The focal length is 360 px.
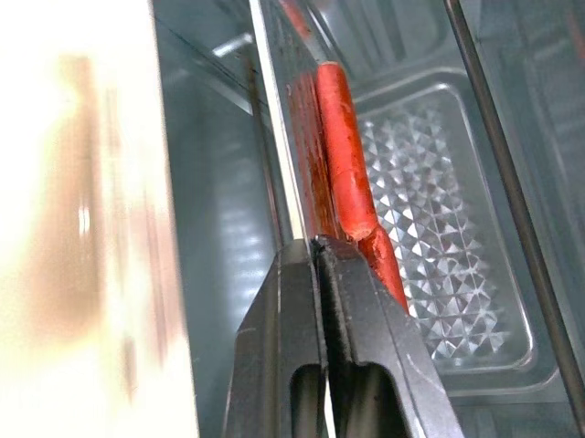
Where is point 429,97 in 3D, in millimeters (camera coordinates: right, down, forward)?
(134, -115, 340)

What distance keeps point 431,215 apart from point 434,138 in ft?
0.238

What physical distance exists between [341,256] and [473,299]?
26.3cm

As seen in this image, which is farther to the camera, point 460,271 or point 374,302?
point 460,271

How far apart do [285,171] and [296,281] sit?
40 millimetres

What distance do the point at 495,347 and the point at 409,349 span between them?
0.879 feet

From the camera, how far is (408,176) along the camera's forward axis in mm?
348

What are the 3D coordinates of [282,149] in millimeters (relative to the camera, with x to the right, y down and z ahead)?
(-1, -20, 105)

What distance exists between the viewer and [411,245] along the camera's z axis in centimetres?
34.0

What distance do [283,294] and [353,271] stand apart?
15 mm

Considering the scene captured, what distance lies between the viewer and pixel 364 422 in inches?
2.40

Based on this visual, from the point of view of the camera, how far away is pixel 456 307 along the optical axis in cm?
30.2

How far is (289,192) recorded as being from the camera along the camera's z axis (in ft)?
0.327

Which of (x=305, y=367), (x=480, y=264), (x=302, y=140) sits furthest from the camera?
(x=480, y=264)

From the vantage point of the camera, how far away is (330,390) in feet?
0.218

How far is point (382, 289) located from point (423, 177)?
299 mm

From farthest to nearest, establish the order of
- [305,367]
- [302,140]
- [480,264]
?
1. [480,264]
2. [302,140]
3. [305,367]

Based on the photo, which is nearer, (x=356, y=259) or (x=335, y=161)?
(x=356, y=259)

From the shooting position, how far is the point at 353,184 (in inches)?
5.20

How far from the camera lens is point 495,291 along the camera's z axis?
10.93 inches

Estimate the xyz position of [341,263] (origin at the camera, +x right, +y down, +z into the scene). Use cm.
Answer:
(1.1, 0.9, 7.5)

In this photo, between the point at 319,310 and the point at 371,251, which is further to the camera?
the point at 371,251

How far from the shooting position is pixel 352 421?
0.061 meters
